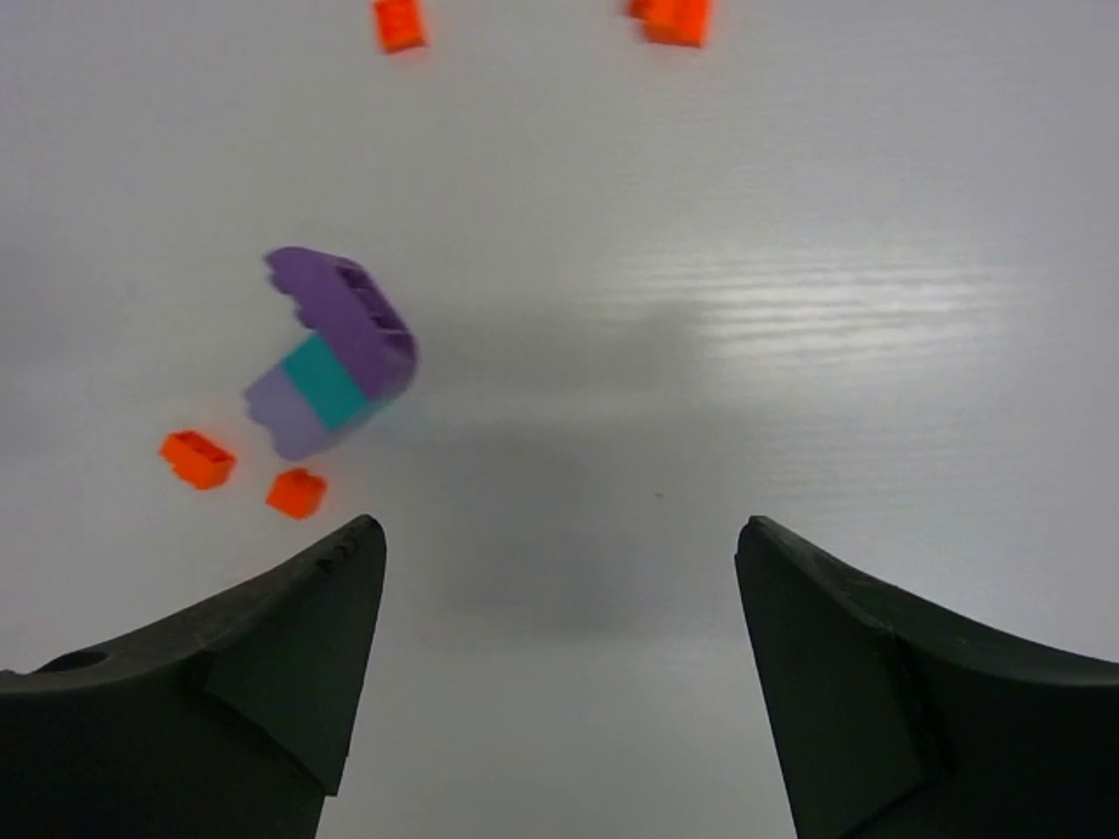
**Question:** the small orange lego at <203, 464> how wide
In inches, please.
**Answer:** 0.7 inches

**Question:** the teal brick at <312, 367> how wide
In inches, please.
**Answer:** 0.7 inches

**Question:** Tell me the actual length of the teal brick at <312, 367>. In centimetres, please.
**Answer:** 3.2 centimetres

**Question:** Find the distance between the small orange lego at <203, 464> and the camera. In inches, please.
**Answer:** 10.8 inches

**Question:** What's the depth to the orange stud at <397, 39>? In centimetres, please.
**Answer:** 24.9 centimetres

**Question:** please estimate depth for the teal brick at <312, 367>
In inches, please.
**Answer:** 9.6 inches

